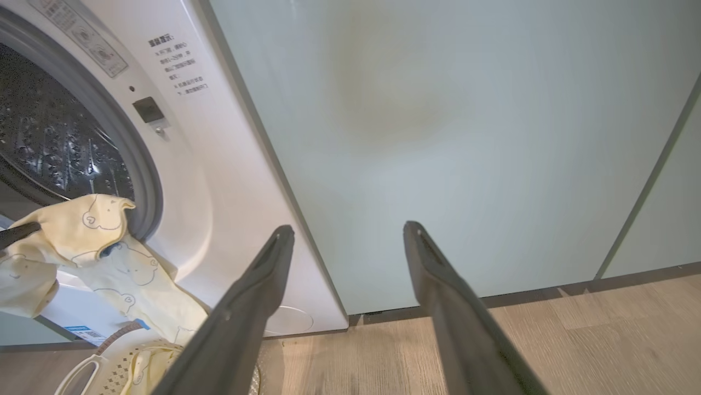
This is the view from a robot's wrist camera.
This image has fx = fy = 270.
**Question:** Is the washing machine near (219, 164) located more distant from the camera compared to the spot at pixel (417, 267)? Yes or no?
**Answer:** Yes

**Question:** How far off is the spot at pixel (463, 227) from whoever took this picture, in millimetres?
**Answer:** Roughly 350 millimetres.

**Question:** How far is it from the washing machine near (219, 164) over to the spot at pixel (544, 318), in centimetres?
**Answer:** They're about 59.9 centimetres apart.

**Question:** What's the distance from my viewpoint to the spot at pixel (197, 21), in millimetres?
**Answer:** Roughly 203 millimetres from the viewpoint.

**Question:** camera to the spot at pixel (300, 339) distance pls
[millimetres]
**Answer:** Close to 549 millimetres.

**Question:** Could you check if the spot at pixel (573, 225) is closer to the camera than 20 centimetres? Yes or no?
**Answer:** No

